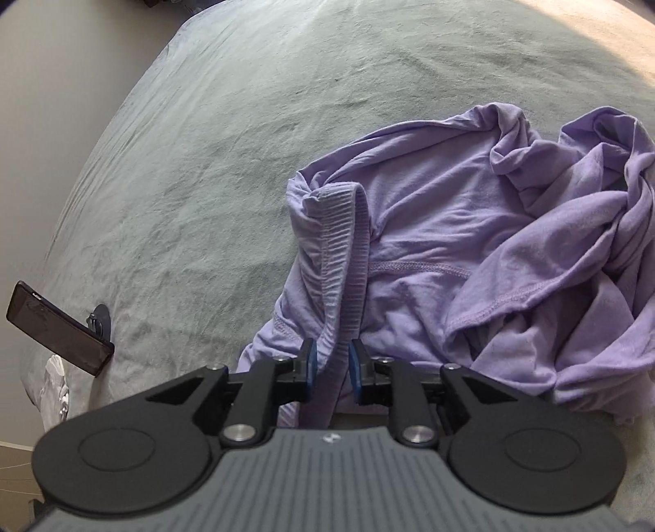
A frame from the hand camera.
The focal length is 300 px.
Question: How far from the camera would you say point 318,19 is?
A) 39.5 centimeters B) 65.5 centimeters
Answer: A

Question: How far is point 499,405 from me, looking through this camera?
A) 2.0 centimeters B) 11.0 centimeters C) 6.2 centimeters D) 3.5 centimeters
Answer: C

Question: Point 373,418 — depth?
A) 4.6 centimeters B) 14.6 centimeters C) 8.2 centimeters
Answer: B

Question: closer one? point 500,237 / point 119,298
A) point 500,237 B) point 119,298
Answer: A

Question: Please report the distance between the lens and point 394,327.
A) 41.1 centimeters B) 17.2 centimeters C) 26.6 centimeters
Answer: B

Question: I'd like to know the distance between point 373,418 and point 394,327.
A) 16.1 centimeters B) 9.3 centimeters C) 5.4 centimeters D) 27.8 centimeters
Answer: C

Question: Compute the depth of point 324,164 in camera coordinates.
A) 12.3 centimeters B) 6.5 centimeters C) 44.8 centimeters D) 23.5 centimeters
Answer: D

